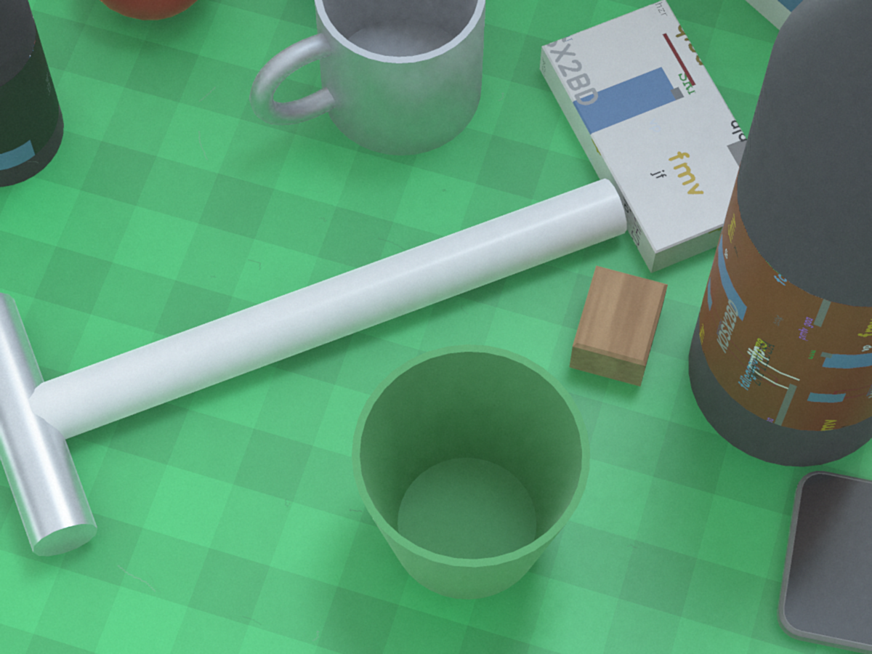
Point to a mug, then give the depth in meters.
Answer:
[381,85], 0.898 meters

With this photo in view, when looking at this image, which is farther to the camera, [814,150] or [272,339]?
[272,339]

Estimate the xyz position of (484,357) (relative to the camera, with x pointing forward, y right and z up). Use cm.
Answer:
(82.4, 1.9, -1.2)

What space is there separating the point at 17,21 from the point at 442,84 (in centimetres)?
17.7

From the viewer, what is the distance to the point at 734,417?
872 millimetres

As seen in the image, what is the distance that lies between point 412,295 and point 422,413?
0.069 meters

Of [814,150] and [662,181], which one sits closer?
[814,150]

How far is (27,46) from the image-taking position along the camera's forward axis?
0.874 metres

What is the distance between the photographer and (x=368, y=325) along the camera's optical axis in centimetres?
90.2

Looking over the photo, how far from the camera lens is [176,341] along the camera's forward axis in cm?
88.5

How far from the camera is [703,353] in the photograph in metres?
0.867

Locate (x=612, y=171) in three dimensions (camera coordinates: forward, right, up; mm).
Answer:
(924, 76, 67)

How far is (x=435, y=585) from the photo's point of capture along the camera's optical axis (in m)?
0.846

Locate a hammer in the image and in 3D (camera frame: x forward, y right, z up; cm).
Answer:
(253, 346), at (88.6, -7.5, -0.8)

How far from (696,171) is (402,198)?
5.06 inches

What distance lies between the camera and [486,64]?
970mm

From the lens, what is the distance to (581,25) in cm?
97.9

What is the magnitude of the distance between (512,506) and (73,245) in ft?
0.734
